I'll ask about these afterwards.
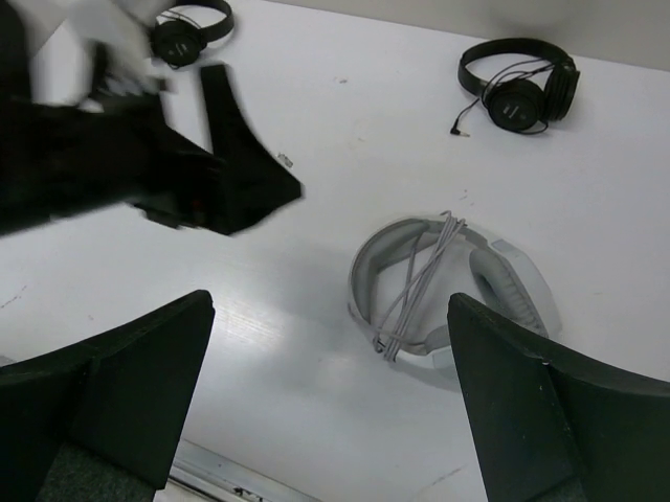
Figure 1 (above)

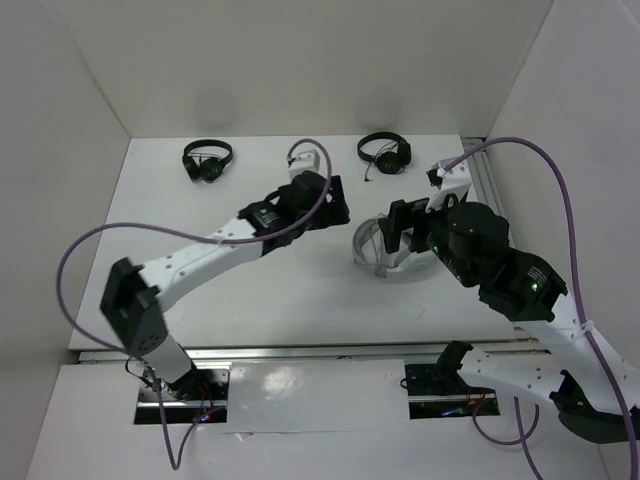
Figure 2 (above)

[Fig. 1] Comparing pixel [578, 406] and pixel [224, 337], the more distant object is pixel [224, 337].
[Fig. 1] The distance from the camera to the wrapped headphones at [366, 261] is 0.49 meters.
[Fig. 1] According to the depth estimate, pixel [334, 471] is 0.44 meters from the camera.
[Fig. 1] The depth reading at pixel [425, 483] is 0.43 meters.
